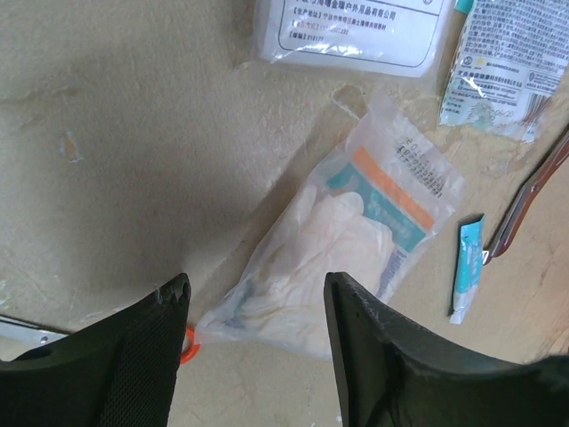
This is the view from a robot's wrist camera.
* **point (324, 247) depth:** 176 millimetres
* **point (123, 302) farther than point (15, 181) by:** 31 millimetres
* **real distance point (387, 220) to point (400, 274):** 40 millimetres
* **point (182, 132) depth estimate:** 130 millimetres
* **point (117, 271) z-depth:** 140 millimetres
* **point (387, 220) z distance from camera:** 190 millimetres
* **measured depth of point (400, 274):** 211 millimetres
